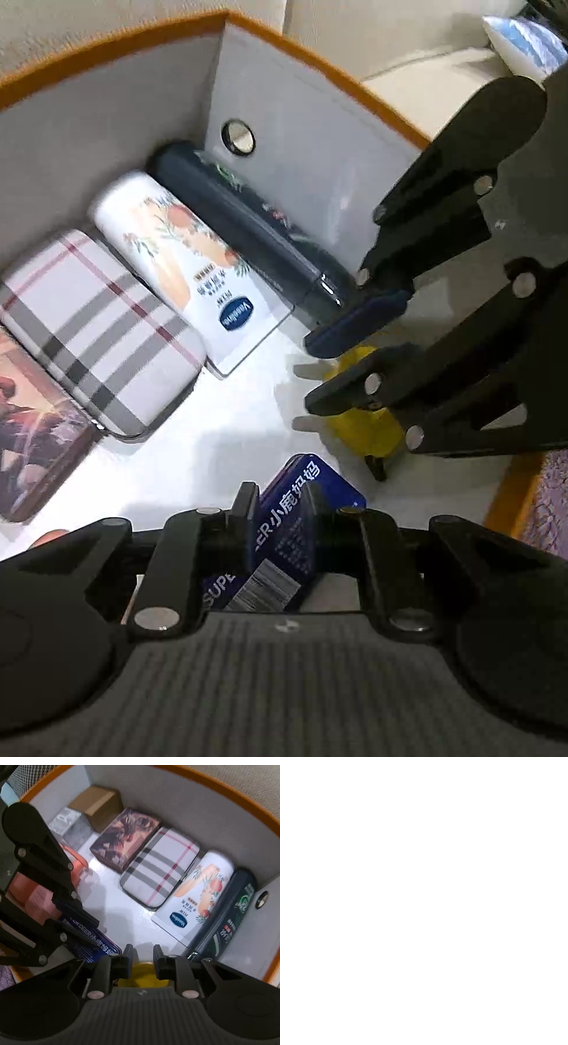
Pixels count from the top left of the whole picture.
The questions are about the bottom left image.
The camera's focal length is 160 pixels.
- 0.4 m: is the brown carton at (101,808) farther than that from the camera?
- no
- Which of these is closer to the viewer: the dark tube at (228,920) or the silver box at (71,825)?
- The dark tube sits closer.
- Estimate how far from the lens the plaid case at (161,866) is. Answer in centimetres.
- The depth is 18.7 cm.
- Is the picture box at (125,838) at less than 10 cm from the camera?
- no
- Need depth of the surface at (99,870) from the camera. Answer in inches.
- 8.5 in or so.
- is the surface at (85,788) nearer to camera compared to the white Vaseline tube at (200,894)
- no
